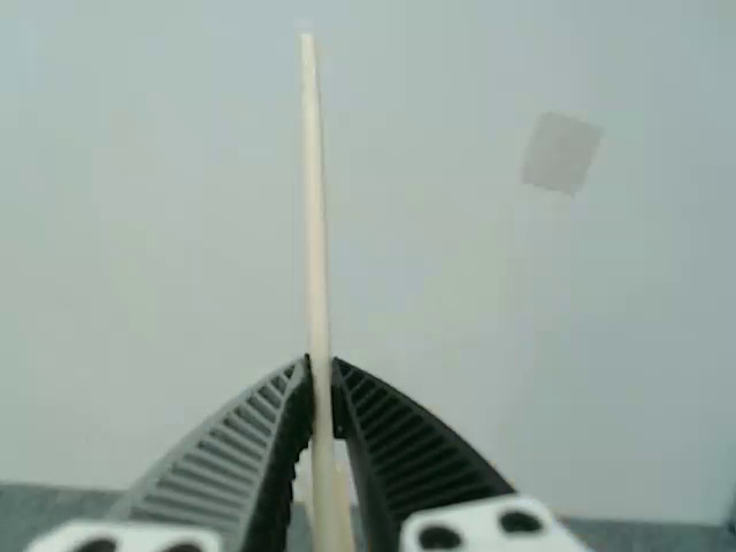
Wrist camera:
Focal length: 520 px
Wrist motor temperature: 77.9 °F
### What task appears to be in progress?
Gripping a thin, pale rod

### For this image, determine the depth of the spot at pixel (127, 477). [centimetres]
49.4

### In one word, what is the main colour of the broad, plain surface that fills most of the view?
White

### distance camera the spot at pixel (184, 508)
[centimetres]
7.7

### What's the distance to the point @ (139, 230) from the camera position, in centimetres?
41.4

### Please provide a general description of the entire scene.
A gripper with two dark, ribbed fingers holds a long, thin, cream-coloured rod in front of a broad, pale surface. A small grey four-sided patch is visible on the surface towards the upper right. A strip of grey can be seen along the bottom of the view.

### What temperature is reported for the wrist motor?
The reported wrist motor temperature is 77.9 °F.

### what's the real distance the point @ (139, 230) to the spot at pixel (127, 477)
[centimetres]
24.5

